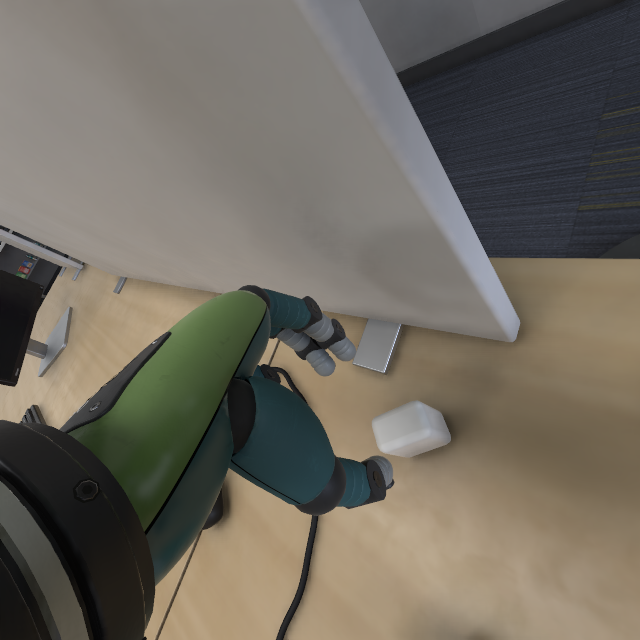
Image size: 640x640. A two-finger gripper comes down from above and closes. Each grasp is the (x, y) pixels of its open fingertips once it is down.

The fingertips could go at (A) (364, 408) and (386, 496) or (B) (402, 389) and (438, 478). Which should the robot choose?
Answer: B

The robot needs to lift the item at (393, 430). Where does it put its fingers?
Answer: [[405, 401], [427, 465]]

